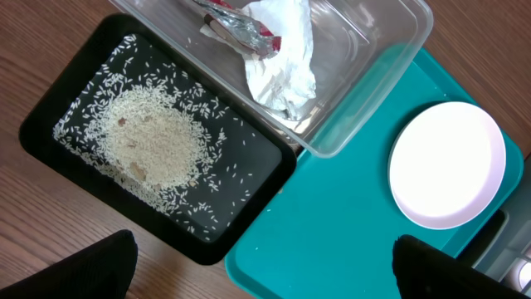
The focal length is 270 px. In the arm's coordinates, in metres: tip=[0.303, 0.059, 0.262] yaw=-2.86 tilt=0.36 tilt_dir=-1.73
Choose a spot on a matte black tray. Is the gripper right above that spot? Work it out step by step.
Matte black tray: pixel (205, 250)
Where the gripper would land: (233, 149)
Offset right in the picture ~ -0.039 m
Offset up in the picture ~ -0.139 m
Picture right, in the arm's axes = (cos(yaw), sin(yaw)) = (cos(-2.86), sin(-2.86)) = (-0.961, -0.278)
Picture up, in the arm's axes = (-sin(yaw), cos(yaw)) = (0.278, -0.961)
Move = offset right * picture right + offset up * picture up = -0.039 * (-0.961, -0.278) + (-0.139) * (0.278, -0.961) = (-0.001, 0.144) m
New position = tip + move = (0.303, 0.059) + (-0.001, 0.144) = (0.302, 0.203) m
Length of the move = sqrt((-0.001)**2 + 0.144**2) = 0.144 m
Lined up (within 0.02 m)? 0.144 >= 0.02, so no
